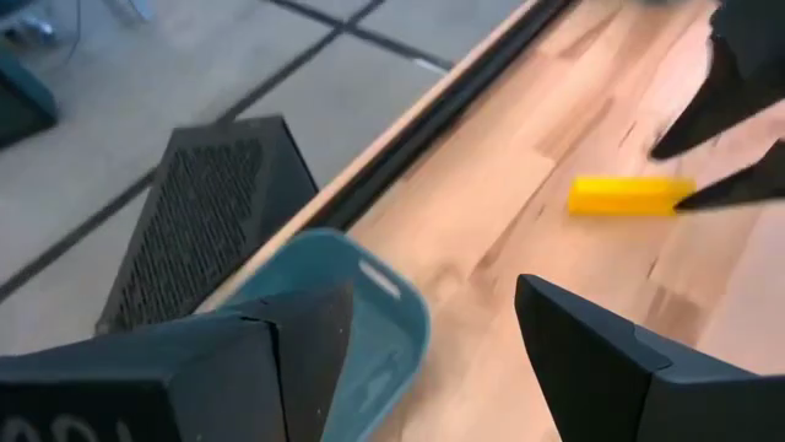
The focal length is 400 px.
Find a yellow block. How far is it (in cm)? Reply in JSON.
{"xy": [639, 195], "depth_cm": 26.3}
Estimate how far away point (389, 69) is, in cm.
176.1
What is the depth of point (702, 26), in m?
0.37
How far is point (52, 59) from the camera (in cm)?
226.9
